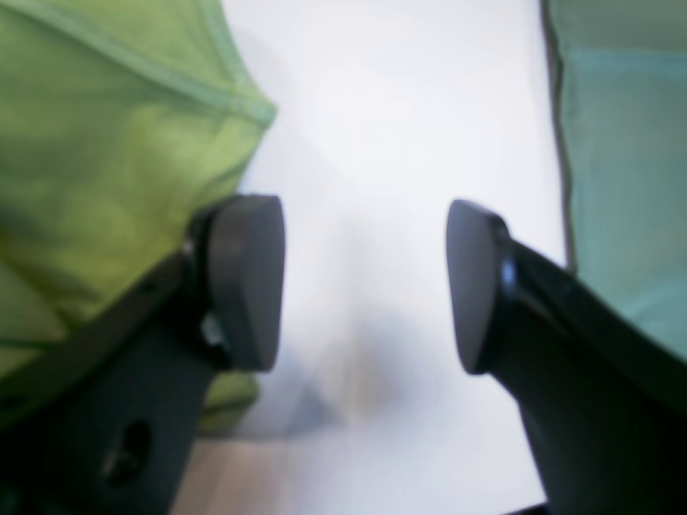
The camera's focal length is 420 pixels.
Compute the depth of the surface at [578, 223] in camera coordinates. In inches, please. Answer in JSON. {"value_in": 7.7}
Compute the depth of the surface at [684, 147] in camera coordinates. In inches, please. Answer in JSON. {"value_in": 8.9}
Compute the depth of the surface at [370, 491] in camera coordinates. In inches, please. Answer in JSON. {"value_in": 6.3}
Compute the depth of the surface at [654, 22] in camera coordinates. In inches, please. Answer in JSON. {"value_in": 8.9}
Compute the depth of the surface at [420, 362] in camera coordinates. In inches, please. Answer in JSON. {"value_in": 6.7}
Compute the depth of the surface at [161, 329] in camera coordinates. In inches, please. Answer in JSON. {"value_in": 3.0}
